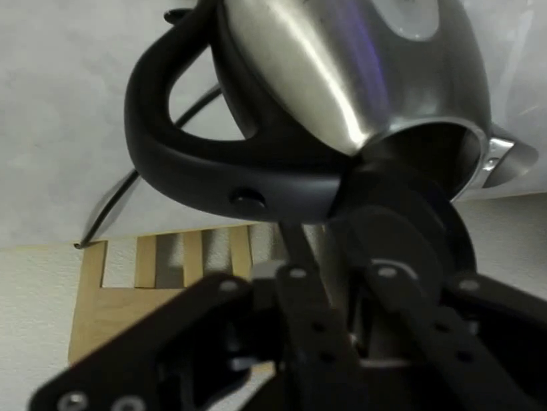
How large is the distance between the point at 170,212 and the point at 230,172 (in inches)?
13.98

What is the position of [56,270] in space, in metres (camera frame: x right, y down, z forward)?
(-0.298, 0.090, 0.651)

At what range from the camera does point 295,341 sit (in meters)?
0.094

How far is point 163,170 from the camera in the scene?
232mm

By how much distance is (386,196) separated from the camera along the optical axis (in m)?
0.206

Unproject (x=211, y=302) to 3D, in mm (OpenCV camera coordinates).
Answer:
(-15, 22, 113)

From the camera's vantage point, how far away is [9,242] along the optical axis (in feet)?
1.848

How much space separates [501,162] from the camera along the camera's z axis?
0.286 m

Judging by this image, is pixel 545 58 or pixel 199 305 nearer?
pixel 199 305

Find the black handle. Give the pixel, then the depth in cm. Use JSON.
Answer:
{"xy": [195, 162], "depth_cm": 22.5}

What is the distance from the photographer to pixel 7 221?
53.9 centimetres

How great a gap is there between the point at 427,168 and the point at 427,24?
0.076m

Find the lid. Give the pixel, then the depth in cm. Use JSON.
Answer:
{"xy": [406, 205], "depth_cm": 20.2}

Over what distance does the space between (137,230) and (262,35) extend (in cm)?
36.5

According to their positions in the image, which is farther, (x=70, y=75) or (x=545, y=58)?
(x=545, y=58)

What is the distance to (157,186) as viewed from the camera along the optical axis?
24.1cm

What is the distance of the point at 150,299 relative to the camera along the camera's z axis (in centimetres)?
56.3

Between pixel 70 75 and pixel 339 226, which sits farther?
pixel 70 75

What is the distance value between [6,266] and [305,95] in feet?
1.901
